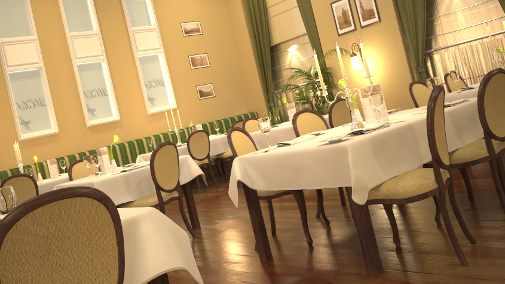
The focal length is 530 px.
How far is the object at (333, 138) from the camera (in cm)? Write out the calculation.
Edge pixels: (317, 142), (352, 136)
Real size ≈ 21.2 cm
Size in pixels = √((352 − 317)² + (142 − 136)²) = 36 px
Distance = focal length × real size ÷ size in pixels = 530 × 21.2 ÷ 36 = 312.1 cm
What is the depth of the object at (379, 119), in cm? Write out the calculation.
Edge pixels: (364, 119), (388, 117)
Real size ≈ 20.1 cm
Size in pixels = √((388 − 364)² + (119 − 117)²) = 24 px
Distance = focal length × real size ÷ size in pixels = 530 × 20.1 ÷ 24 = 443.9 cm
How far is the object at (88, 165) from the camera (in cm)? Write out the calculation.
Edge pixels: (84, 156), (92, 175)
Real size ≈ 22.2 cm
Size in pixels = √((92 − 84)² + (175 − 156)²) = 21 px
Distance = focal length × real size ÷ size in pixels = 530 × 22.2 ÷ 21 = 560.3 cm
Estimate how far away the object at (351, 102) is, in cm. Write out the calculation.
Edge pixels: (340, 79), (363, 127)
Real size ≈ 39.5 cm
Size in pixels = √((363 − 340)² + (127 − 79)²) = 53 px
Distance = focal length × real size ÷ size in pixels = 530 × 39.5 ÷ 53 = 395.0 cm
